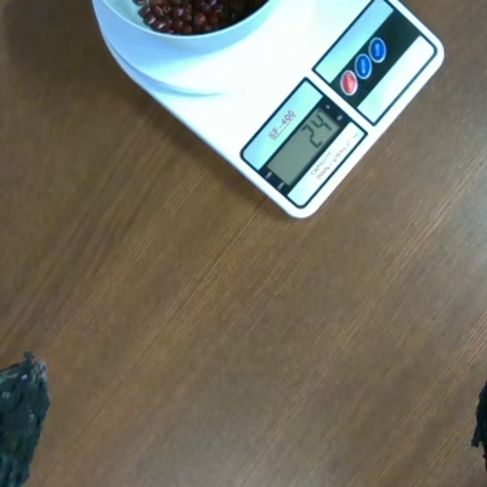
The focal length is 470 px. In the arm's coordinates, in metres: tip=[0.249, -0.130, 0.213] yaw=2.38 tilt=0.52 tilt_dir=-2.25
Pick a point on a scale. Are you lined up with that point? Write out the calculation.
Scale: at (292, 95)
Where the gripper would land: (284, 299)
Error right in the picture ≈ 0.005 m
Error up in the picture ≈ 0.134 m
Picture right, in the arm's axes = (cos(yaw), sin(yaw)) = (cos(2.38), sin(2.38)) = (-0.724, 0.690)
Picture up, in the arm's axes = (-sin(yaw), cos(yaw)) = (-0.690, -0.724)
Move = error right * picture right + error up * picture up = 0.005 * (-0.724, 0.690) + 0.134 * (-0.690, -0.724) = (-0.096, -0.094) m
Target = tip + move = (0.249, -0.130) + (-0.096, -0.094) = (0.153, -0.224) m
Length of the move = sqrt((-0.096)^2 + (-0.094)^2) = 0.134 m
Lined up (within 0.02 m)? 0.134 >= 0.02, so no
